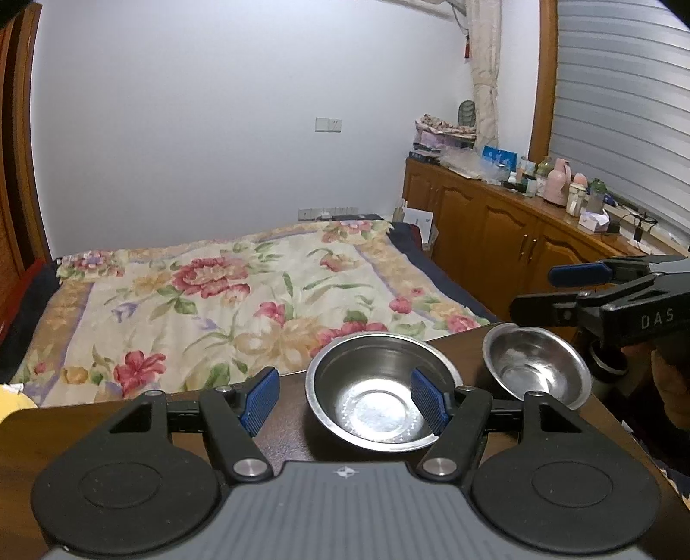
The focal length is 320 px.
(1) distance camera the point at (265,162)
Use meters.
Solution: 1.828
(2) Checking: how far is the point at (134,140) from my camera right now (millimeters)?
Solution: 1406
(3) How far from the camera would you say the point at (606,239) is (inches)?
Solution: 39.1
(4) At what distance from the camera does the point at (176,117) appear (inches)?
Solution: 57.0
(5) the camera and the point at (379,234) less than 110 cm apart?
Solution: No.
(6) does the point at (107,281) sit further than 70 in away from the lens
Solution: No.
